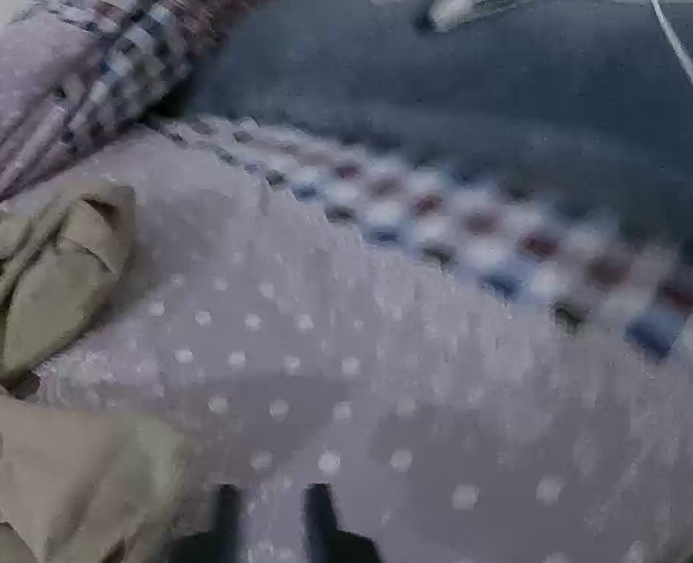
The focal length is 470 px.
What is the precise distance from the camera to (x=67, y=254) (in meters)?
0.25

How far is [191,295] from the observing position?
294 millimetres

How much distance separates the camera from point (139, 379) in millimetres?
236

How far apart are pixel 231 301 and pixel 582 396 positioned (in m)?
0.21

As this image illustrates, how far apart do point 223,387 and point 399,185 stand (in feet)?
0.77

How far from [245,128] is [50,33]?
0.33 m

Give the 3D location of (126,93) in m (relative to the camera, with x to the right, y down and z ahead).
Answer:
(-0.315, -0.303, 0.610)

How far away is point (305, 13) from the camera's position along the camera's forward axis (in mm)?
569

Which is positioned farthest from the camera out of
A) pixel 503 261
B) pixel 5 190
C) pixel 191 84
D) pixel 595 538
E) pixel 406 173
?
pixel 191 84

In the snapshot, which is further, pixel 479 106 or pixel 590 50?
pixel 479 106

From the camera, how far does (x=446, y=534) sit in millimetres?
147

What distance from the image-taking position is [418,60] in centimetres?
36.7

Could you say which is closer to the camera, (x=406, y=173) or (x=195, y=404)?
(x=195, y=404)

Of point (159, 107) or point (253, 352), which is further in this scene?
point (159, 107)

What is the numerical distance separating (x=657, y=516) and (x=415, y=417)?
11.8 centimetres

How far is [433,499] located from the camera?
0.538 feet

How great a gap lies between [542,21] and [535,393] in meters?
0.26

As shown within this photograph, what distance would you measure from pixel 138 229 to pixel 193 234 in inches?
2.54

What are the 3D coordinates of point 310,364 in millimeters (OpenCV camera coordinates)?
(-19, 44, 241)

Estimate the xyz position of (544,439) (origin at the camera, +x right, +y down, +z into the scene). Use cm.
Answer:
(8.4, 6.0, 17.1)

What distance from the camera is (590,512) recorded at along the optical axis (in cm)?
13.7

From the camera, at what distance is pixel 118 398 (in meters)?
0.23

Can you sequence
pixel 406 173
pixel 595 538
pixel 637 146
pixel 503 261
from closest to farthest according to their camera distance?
pixel 595 538 → pixel 637 146 → pixel 503 261 → pixel 406 173
